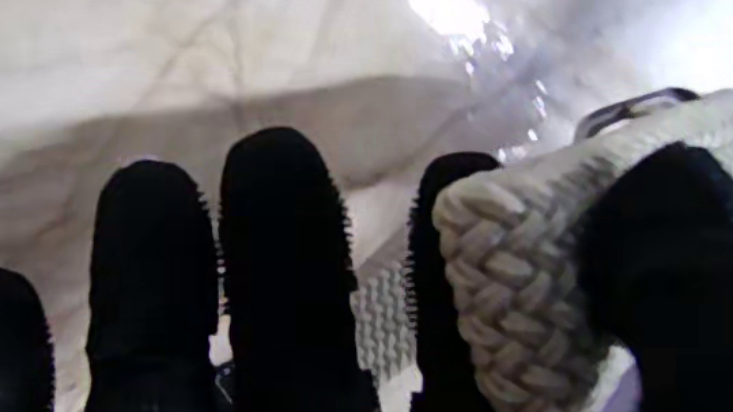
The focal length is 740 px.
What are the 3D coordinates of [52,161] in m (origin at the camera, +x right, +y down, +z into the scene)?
(-0.055, -0.008, 0.127)

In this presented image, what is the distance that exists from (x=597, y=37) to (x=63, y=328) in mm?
207

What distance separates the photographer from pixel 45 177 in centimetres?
12.8

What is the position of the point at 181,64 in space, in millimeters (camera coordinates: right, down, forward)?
(-34, -26, 136)

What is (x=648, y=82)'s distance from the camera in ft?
1.133

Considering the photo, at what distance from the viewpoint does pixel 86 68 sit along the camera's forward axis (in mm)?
121

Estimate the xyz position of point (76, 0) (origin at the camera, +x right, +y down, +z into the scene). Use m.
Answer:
(-0.045, -0.031, 0.113)

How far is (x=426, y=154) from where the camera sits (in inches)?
9.15

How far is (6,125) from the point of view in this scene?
11.6 cm

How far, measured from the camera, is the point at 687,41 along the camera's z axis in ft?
1.148

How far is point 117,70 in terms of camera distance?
0.126 meters

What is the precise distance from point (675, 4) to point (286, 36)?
21.0cm

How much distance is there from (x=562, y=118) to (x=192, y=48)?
191mm

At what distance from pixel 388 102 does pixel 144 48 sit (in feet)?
0.269

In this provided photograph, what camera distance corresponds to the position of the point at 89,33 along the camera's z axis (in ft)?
0.385

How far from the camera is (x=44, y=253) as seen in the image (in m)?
0.138
